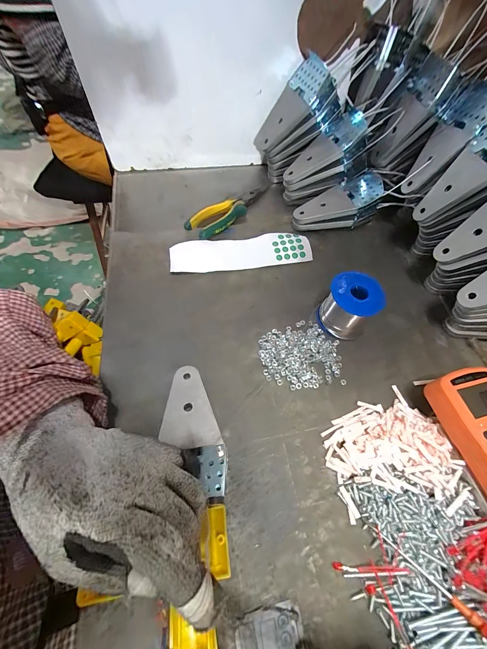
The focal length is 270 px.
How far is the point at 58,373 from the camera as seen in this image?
20.8cm

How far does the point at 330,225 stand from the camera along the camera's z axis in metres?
0.448

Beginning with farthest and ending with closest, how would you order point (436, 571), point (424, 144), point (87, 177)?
1. point (87, 177)
2. point (424, 144)
3. point (436, 571)

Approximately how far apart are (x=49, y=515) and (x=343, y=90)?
2.158 feet

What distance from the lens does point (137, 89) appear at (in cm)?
42.3

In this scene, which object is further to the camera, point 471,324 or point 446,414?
point 471,324

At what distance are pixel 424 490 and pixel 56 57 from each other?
1.060 meters

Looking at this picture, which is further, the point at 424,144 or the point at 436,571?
the point at 424,144

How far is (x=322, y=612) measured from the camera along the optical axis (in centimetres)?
22.6

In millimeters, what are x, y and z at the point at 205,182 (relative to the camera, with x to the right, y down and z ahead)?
(-74, -276, 516)

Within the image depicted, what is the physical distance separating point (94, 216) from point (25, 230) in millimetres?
673

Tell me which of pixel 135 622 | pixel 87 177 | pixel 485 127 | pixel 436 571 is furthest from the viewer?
pixel 87 177

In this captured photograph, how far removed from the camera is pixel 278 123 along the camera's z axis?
447 millimetres

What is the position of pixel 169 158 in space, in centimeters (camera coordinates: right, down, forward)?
(-14.1, -31.6, 50.5)

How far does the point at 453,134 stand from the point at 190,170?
0.432 meters

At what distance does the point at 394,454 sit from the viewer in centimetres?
27.2

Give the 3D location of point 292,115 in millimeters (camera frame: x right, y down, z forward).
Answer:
(79, -339, 430)

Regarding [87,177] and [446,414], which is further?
[87,177]

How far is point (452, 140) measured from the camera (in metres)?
0.364

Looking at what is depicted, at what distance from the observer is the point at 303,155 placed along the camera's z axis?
0.445 metres

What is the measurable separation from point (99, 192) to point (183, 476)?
1076 millimetres

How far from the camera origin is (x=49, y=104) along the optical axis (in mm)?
773

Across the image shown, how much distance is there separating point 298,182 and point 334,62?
170 mm
